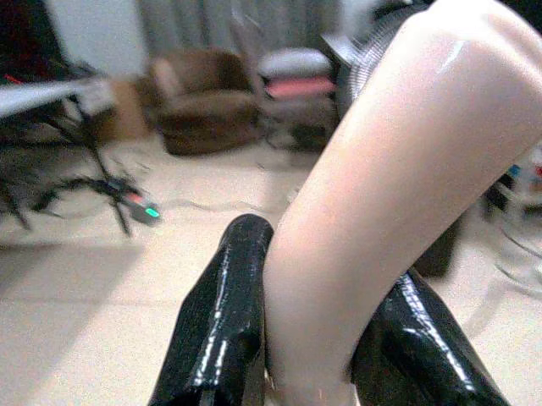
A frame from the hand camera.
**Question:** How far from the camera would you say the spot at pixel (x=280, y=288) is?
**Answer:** Approximately 64 millimeters

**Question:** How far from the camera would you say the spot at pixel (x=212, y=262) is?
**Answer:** Approximately 69 millimeters

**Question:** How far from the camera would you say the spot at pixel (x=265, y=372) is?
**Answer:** Approximately 61 millimeters

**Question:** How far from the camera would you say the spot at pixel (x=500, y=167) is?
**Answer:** Approximately 62 millimeters

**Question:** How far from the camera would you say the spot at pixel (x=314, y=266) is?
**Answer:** Approximately 60 millimeters

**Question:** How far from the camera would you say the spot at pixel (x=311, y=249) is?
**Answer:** Approximately 61 millimeters

